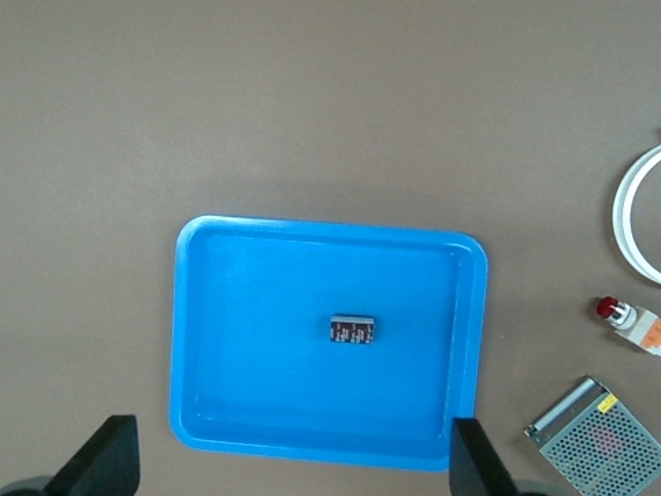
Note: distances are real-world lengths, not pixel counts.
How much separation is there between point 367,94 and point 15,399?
538 millimetres

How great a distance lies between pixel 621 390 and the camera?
0.595 m

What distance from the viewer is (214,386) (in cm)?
60.6

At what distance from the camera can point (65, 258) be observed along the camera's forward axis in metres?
0.601

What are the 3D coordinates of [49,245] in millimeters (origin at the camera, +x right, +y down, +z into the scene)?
(-320, -3, 600)

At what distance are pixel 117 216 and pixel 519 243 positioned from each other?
45.0cm

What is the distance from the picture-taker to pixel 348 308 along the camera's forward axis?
59.4 cm

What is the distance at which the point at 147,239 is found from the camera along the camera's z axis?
59.6 centimetres

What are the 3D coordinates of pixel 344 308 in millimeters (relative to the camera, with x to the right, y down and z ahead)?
(15, 67, 595)

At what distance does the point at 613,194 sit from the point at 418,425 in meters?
0.335

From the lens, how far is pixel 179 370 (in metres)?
0.576

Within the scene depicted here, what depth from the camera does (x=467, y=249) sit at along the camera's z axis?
1.831 feet

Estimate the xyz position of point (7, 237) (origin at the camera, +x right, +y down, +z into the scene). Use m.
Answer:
(-0.370, -0.012, 0.601)

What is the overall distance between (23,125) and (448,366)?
0.549 meters

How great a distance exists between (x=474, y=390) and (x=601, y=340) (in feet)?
0.518

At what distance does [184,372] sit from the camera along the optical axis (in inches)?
22.75

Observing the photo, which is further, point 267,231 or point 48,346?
point 48,346

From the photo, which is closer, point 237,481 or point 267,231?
point 267,231

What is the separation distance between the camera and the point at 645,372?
593mm

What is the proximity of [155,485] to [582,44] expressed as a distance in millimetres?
692
